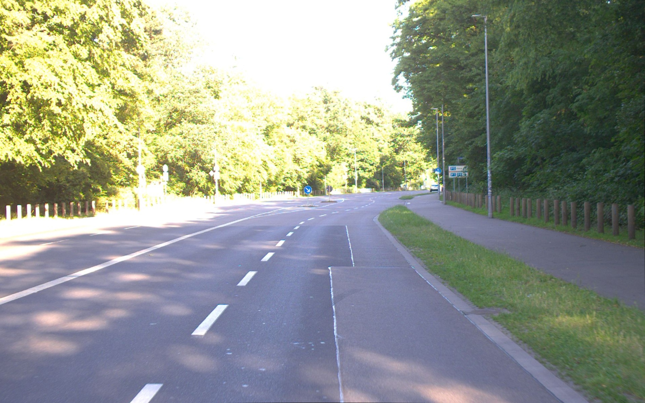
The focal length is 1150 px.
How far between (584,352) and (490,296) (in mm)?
5343

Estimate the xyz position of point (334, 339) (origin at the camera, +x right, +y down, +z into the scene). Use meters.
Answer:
(0.15, 1.45, 11.82)

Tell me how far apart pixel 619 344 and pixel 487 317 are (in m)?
3.52

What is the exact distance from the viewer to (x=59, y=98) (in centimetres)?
4740

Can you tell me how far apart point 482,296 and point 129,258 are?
1081 centimetres

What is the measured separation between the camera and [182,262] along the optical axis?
77.3ft

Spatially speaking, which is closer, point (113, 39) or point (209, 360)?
point (209, 360)

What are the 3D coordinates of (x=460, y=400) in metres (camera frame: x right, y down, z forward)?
(1.04, 1.49, 8.52)

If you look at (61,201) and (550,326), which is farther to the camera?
(61,201)

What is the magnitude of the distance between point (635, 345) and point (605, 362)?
2.68 ft

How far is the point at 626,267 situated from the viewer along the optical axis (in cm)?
2080

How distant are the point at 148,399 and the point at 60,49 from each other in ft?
149

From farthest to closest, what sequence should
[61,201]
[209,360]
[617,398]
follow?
[61,201]
[209,360]
[617,398]

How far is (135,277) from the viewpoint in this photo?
1980cm

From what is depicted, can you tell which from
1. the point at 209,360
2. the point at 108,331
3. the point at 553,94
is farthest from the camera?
the point at 553,94

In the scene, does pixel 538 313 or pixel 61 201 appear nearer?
pixel 538 313

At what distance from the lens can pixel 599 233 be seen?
3206cm

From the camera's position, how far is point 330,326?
12.8 metres

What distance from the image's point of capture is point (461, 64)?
67868 millimetres

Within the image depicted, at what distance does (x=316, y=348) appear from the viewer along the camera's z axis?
11278mm

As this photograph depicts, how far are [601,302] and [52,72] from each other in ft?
121

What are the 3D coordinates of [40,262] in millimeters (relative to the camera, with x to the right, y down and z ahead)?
(-5693, 1311, 23440)

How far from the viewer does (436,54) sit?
225 ft
